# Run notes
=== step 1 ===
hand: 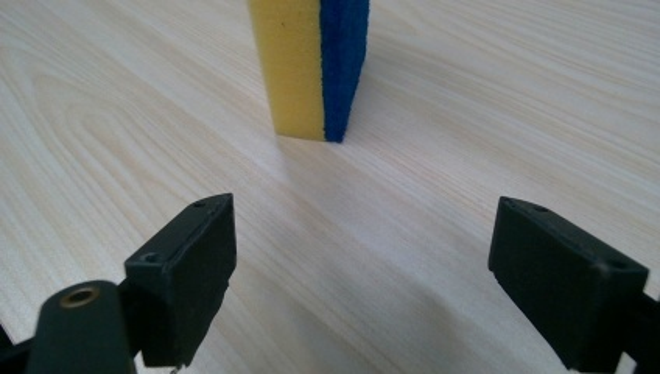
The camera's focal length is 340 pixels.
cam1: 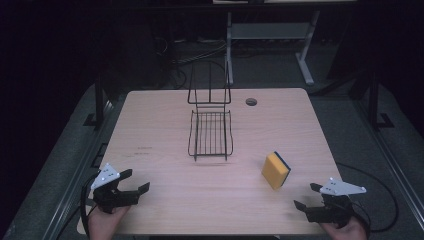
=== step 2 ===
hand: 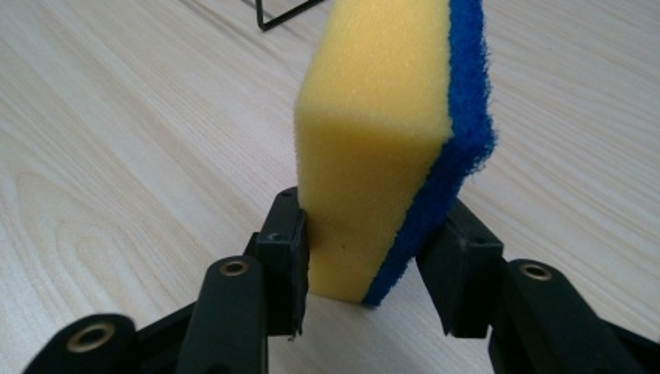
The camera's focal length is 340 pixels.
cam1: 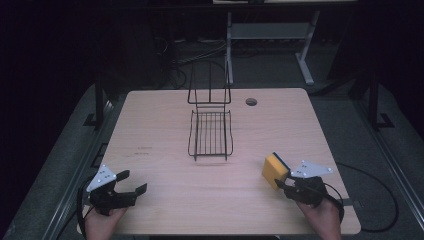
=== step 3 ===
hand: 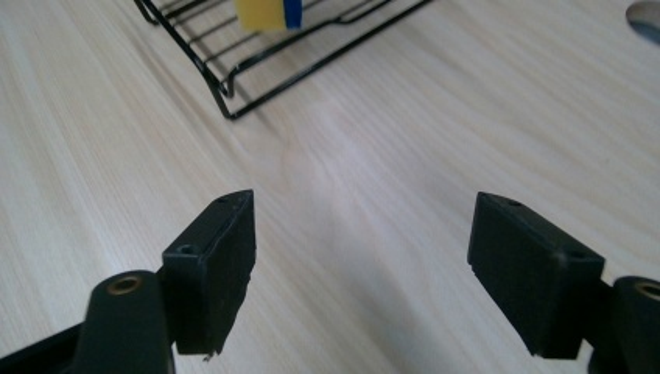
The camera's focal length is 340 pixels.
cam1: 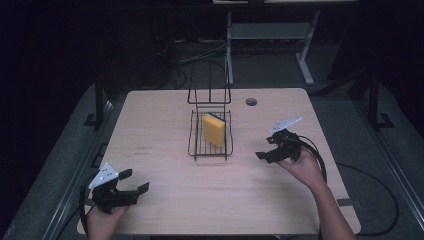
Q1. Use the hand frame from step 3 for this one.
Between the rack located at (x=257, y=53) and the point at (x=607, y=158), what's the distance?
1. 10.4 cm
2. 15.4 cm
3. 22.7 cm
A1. 3. 22.7 cm

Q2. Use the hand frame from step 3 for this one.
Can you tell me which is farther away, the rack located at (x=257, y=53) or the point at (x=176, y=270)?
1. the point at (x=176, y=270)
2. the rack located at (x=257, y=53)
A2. 2. the rack located at (x=257, y=53)

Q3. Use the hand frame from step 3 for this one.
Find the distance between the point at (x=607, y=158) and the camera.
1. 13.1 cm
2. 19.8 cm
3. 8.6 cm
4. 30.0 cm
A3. 2. 19.8 cm

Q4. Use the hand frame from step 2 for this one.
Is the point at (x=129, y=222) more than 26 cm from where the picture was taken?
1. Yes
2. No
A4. 2. No

